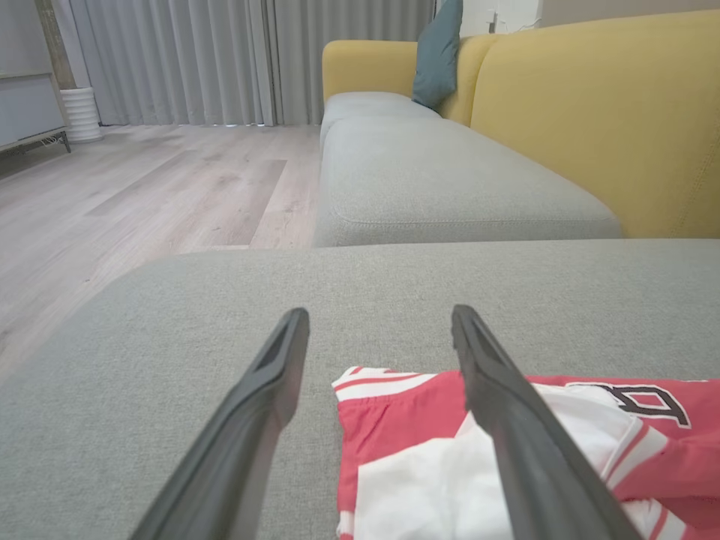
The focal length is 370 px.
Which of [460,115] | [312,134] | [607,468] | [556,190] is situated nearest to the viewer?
[607,468]

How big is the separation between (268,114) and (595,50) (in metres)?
3.108

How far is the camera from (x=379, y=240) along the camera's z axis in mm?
605

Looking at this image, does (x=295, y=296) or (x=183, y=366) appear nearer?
(x=183, y=366)

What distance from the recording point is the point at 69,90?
8.480 feet

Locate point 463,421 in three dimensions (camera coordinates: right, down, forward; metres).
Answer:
(0.055, 0.080, 0.187)

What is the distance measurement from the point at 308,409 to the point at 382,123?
1.206 metres

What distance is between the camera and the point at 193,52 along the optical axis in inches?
127.39

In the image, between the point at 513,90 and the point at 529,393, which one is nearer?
the point at 529,393

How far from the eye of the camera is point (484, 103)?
1384 mm

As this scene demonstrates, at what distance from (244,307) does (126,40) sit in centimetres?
392.9

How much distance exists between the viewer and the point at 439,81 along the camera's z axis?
1720 millimetres

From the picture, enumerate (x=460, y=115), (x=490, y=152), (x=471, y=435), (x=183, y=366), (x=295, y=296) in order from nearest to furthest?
(x=471, y=435), (x=183, y=366), (x=295, y=296), (x=490, y=152), (x=460, y=115)

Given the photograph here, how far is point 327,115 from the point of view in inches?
72.76

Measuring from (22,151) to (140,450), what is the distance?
10.765ft

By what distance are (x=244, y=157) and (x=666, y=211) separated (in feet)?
7.495

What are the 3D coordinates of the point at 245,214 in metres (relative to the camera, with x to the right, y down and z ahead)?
(-0.469, -0.229, 1.544)

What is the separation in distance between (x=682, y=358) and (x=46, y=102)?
10.377 feet

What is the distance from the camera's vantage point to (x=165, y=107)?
343.4cm

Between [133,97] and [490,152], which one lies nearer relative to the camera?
[490,152]

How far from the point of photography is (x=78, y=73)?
117.43 inches

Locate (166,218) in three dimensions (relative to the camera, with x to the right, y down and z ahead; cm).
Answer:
(-76.5, -20.3, 149.1)

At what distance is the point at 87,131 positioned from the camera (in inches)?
108.94
